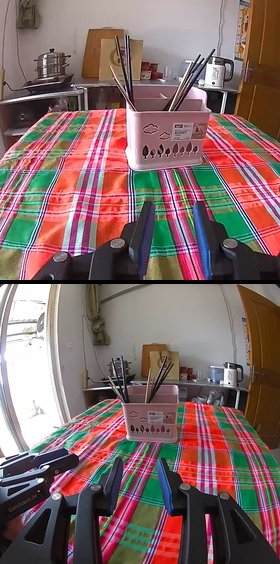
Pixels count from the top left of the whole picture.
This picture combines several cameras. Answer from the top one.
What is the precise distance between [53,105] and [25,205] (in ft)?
4.030

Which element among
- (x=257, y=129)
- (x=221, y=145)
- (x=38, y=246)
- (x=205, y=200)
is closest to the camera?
(x=38, y=246)

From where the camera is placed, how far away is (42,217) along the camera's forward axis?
0.763ft

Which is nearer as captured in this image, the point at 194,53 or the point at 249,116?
the point at 249,116

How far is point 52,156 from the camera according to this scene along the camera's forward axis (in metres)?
0.381

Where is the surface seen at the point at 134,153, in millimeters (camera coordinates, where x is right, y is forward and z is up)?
(-10, 340, -25)

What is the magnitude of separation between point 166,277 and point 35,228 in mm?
182

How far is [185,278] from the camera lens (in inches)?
6.13

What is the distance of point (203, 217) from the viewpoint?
9.3 cm

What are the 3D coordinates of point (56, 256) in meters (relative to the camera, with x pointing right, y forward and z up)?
(-0.040, 0.067, -0.049)

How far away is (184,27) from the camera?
1484mm

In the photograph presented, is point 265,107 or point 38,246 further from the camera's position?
point 265,107

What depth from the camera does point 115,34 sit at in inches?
57.04

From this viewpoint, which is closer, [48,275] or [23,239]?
[48,275]

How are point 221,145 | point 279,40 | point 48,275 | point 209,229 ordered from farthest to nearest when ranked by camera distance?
1. point 279,40
2. point 221,145
3. point 209,229
4. point 48,275

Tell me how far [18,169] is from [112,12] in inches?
62.22

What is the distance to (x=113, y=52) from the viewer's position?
1292mm

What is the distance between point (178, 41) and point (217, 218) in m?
1.657

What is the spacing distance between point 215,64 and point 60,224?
1.353 m

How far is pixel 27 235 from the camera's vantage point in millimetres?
199

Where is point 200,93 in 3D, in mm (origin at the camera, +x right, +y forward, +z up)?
(120, 368, 98)

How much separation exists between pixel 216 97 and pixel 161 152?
4.345 feet

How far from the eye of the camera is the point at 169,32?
1500 mm
